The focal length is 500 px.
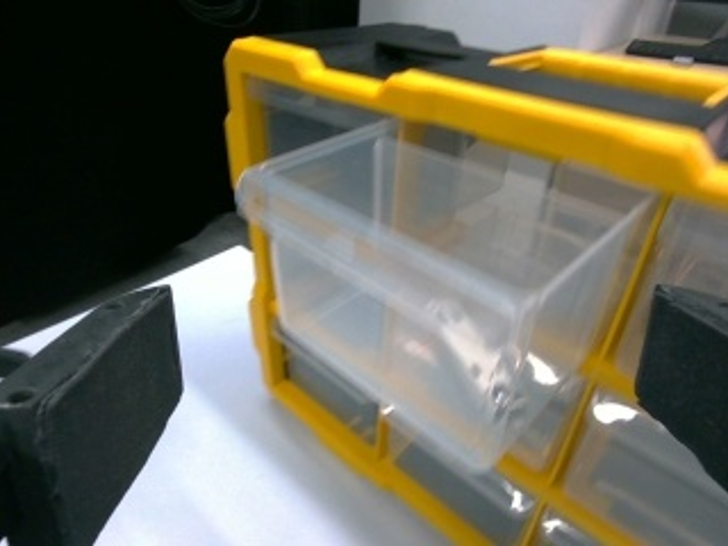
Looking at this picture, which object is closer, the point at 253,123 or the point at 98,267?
the point at 253,123

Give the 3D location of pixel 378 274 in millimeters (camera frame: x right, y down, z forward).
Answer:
(4, 0, 147)

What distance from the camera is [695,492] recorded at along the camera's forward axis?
212 mm

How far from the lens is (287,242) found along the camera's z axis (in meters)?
0.173

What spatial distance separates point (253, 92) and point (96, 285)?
4.583 feet

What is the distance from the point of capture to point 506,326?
0.406ft

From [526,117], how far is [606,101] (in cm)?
3.7

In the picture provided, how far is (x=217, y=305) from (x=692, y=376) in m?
0.551

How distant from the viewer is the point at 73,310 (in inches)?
56.97

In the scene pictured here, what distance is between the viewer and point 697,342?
79 millimetres

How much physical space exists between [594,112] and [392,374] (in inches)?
4.93

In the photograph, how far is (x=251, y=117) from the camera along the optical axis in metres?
0.321

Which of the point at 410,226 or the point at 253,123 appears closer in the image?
the point at 410,226

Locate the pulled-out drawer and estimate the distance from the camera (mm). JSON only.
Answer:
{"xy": [417, 308], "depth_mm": 140}

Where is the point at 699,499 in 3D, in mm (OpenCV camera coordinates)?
(145, 98, 212)

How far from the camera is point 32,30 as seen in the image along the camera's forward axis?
1054mm

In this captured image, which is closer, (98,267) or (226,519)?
(226,519)

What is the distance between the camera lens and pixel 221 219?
173.6 cm
